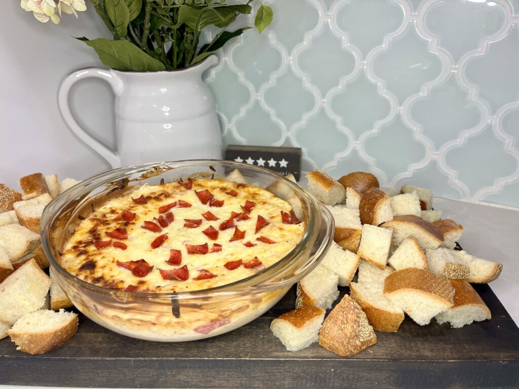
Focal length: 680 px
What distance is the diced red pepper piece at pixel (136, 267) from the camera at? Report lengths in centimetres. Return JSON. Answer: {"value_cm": 56.2}
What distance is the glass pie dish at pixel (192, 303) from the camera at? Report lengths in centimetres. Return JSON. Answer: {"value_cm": 50.4}
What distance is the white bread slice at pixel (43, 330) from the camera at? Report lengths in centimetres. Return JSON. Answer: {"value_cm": 54.3}
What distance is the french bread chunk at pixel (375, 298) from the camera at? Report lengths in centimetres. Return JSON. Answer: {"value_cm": 56.6}
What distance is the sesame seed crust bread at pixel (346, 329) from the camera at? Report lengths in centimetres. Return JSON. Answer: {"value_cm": 53.8}
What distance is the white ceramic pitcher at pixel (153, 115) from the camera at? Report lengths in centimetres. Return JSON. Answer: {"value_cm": 73.0}
